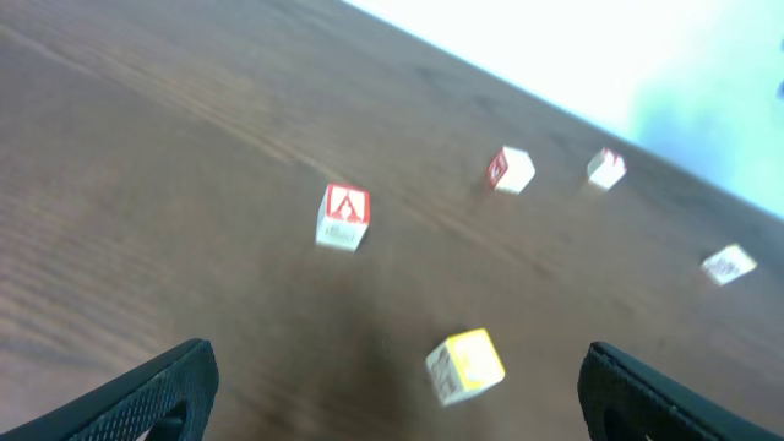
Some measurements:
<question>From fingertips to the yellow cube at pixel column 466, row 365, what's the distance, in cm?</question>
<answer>14.4 cm</answer>
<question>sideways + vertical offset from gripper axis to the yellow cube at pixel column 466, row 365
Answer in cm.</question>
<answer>4.0 cm right, 10.0 cm down</answer>
